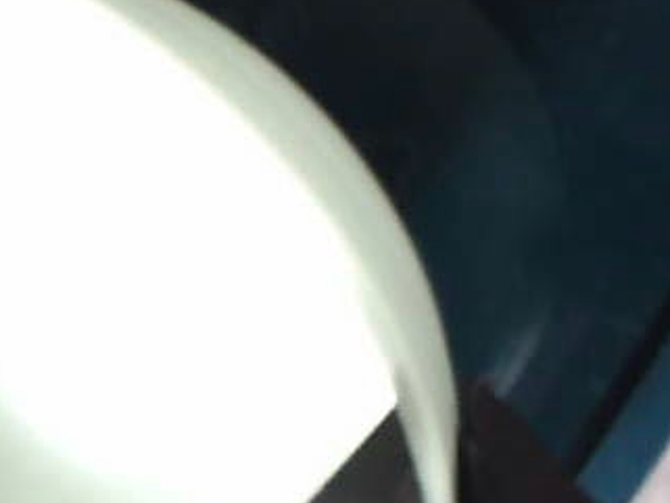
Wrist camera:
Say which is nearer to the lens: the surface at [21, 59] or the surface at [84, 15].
The surface at [84, 15], it seems.
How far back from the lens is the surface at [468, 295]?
I'd estimate 15.4 cm.
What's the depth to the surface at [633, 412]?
The surface at [633, 412] sits about 14.9 cm away.
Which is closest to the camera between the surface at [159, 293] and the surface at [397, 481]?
The surface at [397, 481], I think.
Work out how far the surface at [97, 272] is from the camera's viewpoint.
Approximately 15.7 cm.
